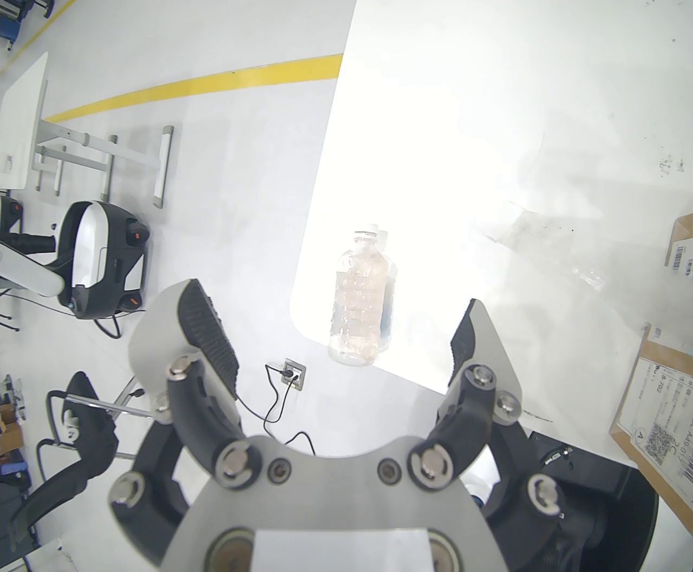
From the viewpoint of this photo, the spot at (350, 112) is 367 mm away.
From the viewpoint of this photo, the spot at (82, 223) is 1324 mm away.
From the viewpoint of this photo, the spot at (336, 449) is 1093 mm away.
